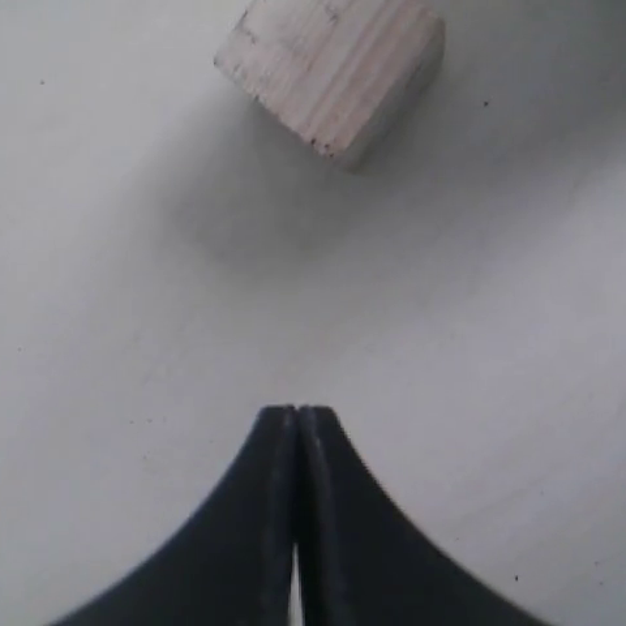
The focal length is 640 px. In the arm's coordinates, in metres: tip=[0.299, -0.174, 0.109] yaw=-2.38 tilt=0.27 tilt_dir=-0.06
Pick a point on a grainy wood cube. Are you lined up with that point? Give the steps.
Grainy wood cube: pixel (331, 65)
Where the gripper would land: (363, 314)
Error right in the picture ≈ -0.008 m
Error up in the picture ≈ 0.083 m
Picture right, in the arm's axes = (cos(yaw), sin(yaw)) = (cos(-2.38), sin(-2.38)) = (-0.724, -0.690)
Picture up, in the arm's axes = (-sin(yaw), cos(yaw)) = (0.690, -0.724)
Move = error right × picture right + error up × picture up = -0.008 × (-0.724, -0.690) + 0.083 × (0.690, -0.724) = (0.063, -0.055) m
Target = tip + move = (0.299, -0.174) + (0.063, -0.055) = (0.362, -0.229) m
Length of the move = √(0.063² + (-0.055)²) = 0.084 m
Lined up (within 0.02 m)? 0.084 ≥ 0.02, so no
